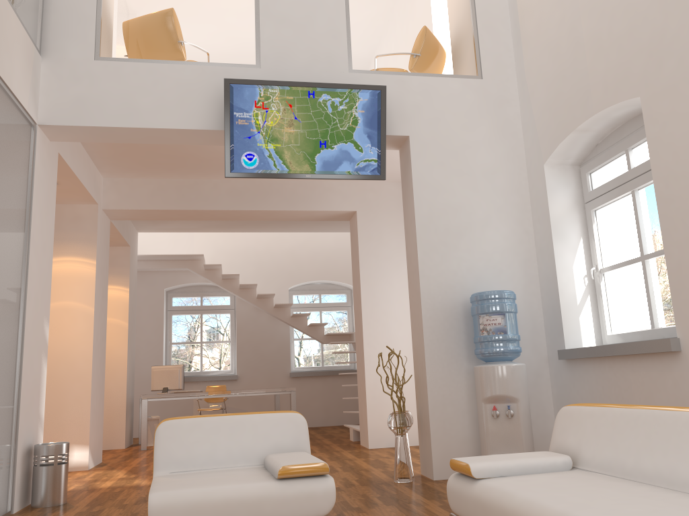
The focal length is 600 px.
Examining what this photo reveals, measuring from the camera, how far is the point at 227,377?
1081 centimetres

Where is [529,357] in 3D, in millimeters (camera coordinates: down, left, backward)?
(867, -1613, -5211)

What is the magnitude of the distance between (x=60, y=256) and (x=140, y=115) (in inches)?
104

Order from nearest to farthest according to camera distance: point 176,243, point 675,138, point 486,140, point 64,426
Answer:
point 675,138, point 486,140, point 64,426, point 176,243

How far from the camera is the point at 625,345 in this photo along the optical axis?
161 inches

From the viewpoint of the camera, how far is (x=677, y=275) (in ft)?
12.1

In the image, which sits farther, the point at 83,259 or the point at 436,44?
the point at 83,259

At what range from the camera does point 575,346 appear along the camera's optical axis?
4980 millimetres

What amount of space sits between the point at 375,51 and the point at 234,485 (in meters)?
4.12

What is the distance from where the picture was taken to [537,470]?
2.84 m

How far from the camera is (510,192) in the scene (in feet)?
18.1

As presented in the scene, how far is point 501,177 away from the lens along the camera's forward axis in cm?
552

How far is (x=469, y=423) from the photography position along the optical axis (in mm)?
4995

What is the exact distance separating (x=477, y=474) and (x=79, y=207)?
5852mm

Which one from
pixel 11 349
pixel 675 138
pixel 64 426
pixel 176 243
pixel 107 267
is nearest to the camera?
pixel 675 138

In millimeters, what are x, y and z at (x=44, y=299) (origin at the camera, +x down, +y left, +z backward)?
(348, 2522, -5020)

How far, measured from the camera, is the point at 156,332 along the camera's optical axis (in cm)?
1083

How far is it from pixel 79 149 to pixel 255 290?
4.89m

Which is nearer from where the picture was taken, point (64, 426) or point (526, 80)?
point (526, 80)

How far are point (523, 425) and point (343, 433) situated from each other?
5308mm

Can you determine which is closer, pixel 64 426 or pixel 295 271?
pixel 64 426

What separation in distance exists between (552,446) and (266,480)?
4.95 ft

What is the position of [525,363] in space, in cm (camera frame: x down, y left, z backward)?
(92, -158, -519)
